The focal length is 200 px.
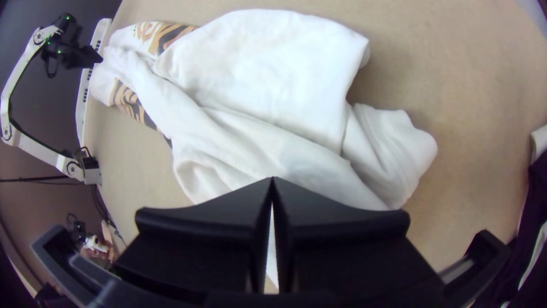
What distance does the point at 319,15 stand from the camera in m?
0.146

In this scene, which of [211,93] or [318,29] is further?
[211,93]

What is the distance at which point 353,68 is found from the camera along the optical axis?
0.104 metres

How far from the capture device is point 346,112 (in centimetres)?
11.2

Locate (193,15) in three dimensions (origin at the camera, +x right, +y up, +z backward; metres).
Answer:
(-0.108, 0.156, -0.214)

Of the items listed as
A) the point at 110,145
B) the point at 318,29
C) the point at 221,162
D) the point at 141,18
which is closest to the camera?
the point at 318,29

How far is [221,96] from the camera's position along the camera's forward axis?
0.149 m

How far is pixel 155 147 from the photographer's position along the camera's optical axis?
0.240 meters

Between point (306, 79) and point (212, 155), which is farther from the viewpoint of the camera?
point (212, 155)

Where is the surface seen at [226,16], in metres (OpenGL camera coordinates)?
(-0.038, 0.092, -0.136)

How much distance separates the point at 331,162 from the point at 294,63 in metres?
0.068

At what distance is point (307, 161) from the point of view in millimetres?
110

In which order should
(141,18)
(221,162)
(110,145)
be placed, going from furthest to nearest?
(110,145) > (141,18) > (221,162)

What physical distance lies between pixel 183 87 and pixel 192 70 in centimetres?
1.8

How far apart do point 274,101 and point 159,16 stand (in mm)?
296

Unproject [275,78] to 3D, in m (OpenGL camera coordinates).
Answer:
(0.001, 0.035, -0.131)

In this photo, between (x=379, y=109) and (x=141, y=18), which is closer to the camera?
(x=379, y=109)

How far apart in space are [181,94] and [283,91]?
3.67 inches

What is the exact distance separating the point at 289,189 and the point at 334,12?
147mm

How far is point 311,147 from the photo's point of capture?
0.111m

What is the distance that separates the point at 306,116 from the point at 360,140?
0.121 ft

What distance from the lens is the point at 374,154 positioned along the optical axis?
0.326 feet

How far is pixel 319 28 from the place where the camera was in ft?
0.379
